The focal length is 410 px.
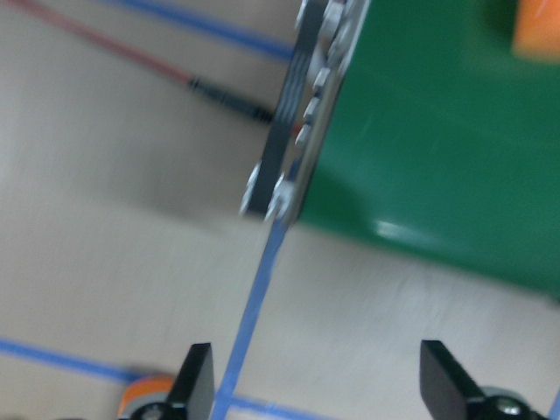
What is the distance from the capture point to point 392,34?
18.5cm

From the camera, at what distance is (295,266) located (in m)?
0.274

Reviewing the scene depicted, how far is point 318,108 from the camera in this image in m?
0.191

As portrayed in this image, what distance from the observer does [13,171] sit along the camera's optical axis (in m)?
0.253

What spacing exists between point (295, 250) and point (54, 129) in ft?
0.557

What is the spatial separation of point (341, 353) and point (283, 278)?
0.226 feet

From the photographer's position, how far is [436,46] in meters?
0.187

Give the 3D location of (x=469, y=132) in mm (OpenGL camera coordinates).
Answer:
(89, 38, -193)

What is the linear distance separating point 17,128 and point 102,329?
0.139m

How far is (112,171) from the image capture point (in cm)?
25.7

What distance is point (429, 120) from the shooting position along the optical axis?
7.54 inches

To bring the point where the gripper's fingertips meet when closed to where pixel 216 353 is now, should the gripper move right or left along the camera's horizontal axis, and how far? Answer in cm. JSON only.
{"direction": "left", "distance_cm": 5.8}

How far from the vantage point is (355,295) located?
28.0 cm

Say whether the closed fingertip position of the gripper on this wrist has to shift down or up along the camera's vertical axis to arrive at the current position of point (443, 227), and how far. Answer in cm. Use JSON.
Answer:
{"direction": "up", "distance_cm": 5.0}

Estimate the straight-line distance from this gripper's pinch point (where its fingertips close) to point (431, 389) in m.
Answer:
0.045

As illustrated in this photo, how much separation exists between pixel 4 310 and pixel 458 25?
31.3cm

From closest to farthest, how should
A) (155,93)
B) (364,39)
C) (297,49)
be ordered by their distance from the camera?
(364,39) < (297,49) < (155,93)

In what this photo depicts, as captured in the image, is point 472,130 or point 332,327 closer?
point 472,130

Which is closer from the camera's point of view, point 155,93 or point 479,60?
point 479,60

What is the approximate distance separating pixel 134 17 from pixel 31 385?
25.0cm

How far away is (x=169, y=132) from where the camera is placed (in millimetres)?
256

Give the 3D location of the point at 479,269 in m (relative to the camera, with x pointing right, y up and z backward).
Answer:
(0.100, -0.029, -0.204)

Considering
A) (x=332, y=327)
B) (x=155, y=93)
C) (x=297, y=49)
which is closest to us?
(x=297, y=49)

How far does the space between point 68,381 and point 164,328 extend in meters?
0.075

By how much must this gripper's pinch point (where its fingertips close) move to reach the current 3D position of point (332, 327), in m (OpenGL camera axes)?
(0.023, -0.023, -0.122)

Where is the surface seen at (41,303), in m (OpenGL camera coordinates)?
(-0.158, -0.060, -0.266)

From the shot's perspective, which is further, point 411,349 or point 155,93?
point 411,349
